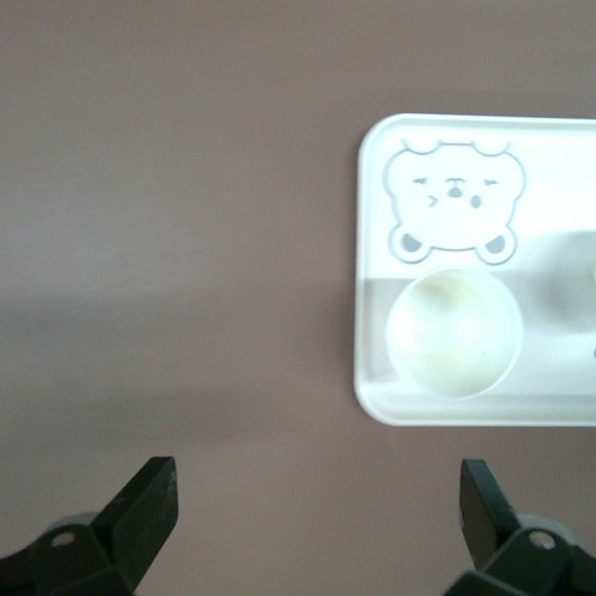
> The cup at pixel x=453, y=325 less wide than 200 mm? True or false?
true
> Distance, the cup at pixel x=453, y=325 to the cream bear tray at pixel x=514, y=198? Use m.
Roughly 0.103 m.
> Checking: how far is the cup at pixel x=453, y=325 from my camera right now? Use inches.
The depth is 14.0 in.
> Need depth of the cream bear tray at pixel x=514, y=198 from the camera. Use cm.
I'd say 35.1 cm.
